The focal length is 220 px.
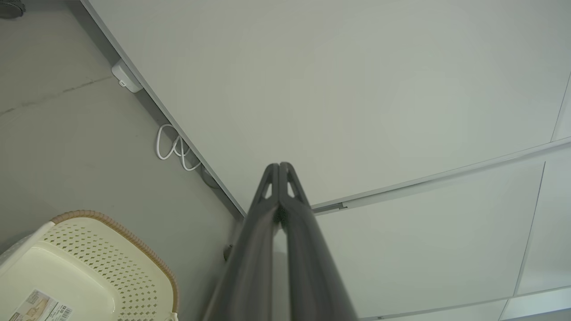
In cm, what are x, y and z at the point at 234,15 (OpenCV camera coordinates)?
(-13.0, -35.6, 55.4)

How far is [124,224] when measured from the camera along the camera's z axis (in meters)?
0.544

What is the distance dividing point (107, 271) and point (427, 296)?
166.1cm

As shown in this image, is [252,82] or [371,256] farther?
[371,256]

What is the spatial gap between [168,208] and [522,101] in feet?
3.800

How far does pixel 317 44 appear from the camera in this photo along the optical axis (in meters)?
0.587

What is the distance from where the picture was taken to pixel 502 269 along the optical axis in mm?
1124

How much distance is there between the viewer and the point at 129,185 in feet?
1.938

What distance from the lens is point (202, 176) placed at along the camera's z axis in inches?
35.56

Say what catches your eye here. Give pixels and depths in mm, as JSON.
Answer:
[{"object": "basket", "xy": [89, 272], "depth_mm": 421}]

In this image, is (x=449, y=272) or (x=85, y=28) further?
(x=449, y=272)

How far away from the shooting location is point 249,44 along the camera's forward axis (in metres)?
0.592

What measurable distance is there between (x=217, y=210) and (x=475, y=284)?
4.994ft

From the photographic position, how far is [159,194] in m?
0.675

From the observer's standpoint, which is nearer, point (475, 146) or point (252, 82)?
point (252, 82)

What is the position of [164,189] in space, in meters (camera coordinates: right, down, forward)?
(-0.393, 0.115, 0.701)

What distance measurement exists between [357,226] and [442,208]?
0.356 meters

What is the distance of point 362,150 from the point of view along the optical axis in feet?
2.528
